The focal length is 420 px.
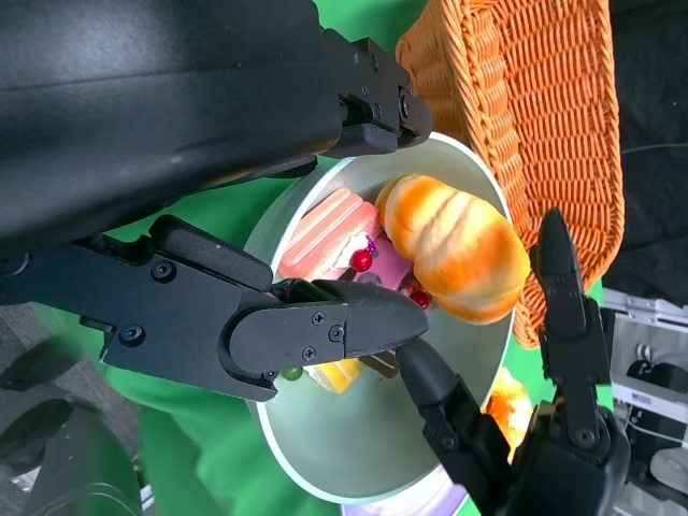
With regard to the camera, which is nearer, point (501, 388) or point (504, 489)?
point (504, 489)

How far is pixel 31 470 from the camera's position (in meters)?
0.476

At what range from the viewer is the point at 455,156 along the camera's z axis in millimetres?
233

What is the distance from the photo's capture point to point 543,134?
39.9 cm

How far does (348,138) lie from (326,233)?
10.4cm

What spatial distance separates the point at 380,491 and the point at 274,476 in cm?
10.8

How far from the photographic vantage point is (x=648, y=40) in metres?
0.722

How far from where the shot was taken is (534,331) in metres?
0.337

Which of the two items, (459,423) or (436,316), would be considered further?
(436,316)

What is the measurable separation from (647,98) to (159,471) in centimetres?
93.9

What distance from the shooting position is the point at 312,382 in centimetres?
26.8

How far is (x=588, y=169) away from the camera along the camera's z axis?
1.296ft

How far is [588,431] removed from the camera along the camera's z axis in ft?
0.549

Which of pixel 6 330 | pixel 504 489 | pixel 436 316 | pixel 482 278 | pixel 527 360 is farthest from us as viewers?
pixel 6 330

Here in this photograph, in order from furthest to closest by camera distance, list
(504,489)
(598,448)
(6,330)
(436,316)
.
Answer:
1. (6,330)
2. (436,316)
3. (504,489)
4. (598,448)

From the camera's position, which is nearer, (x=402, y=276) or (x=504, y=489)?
(x=504, y=489)

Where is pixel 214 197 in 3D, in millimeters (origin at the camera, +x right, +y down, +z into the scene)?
(-81, -37, 249)

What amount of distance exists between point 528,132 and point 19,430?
2.177ft

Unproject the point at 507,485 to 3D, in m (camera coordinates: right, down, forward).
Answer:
(0.072, 0.104, 0.192)

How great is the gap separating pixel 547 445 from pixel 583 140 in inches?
12.26

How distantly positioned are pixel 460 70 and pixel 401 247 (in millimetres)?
113

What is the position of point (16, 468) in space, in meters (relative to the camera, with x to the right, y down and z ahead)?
(-0.382, 0.238, 0.476)

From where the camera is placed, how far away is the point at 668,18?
0.691 metres
